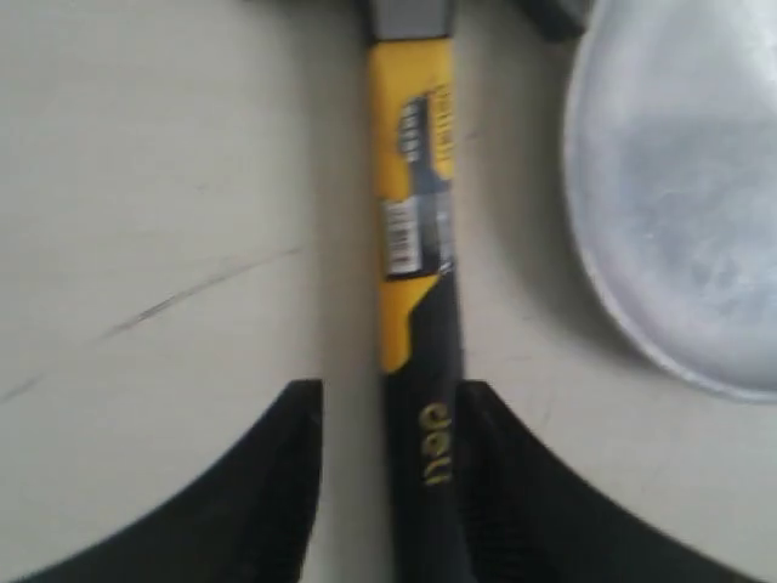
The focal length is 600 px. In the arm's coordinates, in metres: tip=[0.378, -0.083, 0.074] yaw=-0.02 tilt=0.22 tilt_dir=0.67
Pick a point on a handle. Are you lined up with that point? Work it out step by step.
Handle: pixel (410, 75)
Going straight down, the gripper lands at: (345, 298)
Offset right in the picture ≈ 0.020 m
Offset up in the picture ≈ 0.073 m
Picture right, in the arm's axes = (cos(yaw), sin(yaw)) = (cos(-0.02), sin(-0.02)) = (1.000, -0.020)
Picture up, in the arm's axes = (-sin(yaw), cos(yaw)) = (0.020, 1.000)
Move = offset right * picture right + offset up * picture up = 0.020 * (1.000, -0.020) + 0.073 * (0.020, 1.000) = (0.021, 0.073) m
New position = tip + move = (0.378, -0.083) + (0.021, 0.073) = (0.399, -0.010) m
Length of the move = sqrt(0.021^2 + 0.073^2) = 0.076 m
Lined up (within 0.02 m)? 0.076 >= 0.02, so no
